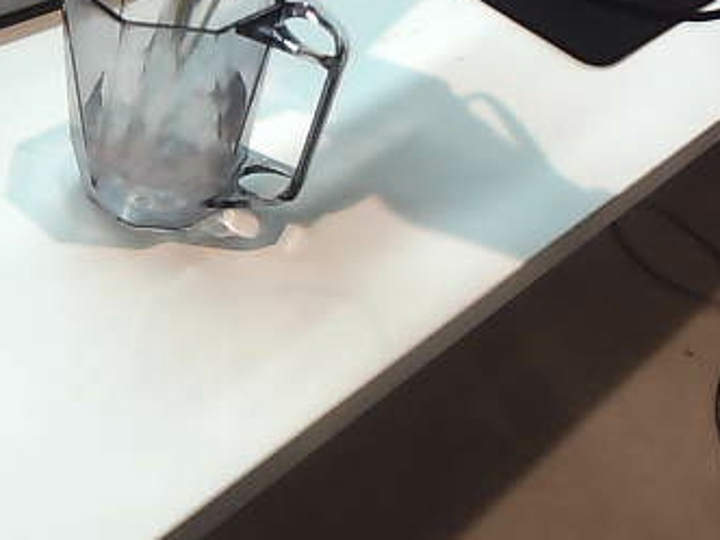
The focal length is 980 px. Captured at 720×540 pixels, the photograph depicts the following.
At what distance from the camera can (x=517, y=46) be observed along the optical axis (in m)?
0.553

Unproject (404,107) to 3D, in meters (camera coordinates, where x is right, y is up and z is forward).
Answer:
(0.022, 0.081, 0.494)

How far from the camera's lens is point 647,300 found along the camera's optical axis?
1560mm

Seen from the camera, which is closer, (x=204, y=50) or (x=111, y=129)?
(x=204, y=50)

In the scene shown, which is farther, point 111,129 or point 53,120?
point 53,120

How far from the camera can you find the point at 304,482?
121.1cm

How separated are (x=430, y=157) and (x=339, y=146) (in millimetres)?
44

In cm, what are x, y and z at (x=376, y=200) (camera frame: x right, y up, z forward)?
(0.7, 3.1, 44.1)

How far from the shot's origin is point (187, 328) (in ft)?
1.208

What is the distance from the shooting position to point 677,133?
0.524 m

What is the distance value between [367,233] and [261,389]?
99mm

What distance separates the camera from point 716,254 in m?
1.668

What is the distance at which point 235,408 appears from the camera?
348 millimetres

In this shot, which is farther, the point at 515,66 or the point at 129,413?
the point at 515,66

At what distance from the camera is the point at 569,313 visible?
1507 mm

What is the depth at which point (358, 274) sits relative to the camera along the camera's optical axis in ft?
1.338

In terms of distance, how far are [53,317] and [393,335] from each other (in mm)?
131

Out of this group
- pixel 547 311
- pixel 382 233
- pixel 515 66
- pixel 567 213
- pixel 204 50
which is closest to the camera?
pixel 204 50

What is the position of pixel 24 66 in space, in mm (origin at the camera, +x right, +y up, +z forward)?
(-158, 97, 454)

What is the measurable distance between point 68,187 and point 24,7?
12.6cm

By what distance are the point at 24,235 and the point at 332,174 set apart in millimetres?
140

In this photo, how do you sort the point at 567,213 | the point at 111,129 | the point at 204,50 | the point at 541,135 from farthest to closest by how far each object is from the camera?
the point at 541,135 → the point at 567,213 → the point at 111,129 → the point at 204,50

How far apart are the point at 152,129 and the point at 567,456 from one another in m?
1.070
